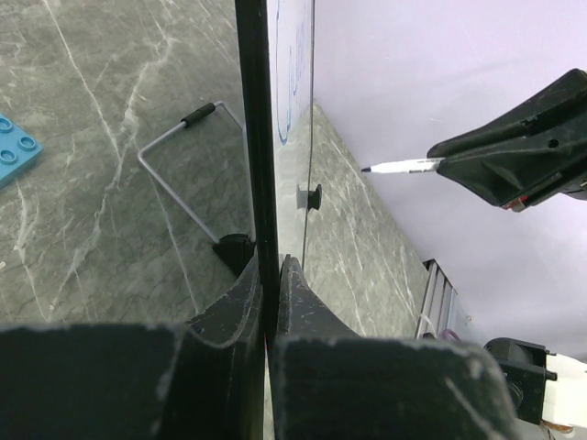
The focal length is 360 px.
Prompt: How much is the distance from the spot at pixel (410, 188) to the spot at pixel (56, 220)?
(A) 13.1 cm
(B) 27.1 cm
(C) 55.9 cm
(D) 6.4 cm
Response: (C)

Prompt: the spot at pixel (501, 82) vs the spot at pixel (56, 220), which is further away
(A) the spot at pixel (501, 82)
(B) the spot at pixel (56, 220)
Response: (A)

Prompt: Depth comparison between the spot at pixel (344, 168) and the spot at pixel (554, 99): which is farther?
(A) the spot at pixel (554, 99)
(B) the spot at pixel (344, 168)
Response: (B)

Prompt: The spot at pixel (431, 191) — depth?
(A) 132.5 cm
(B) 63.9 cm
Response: (B)

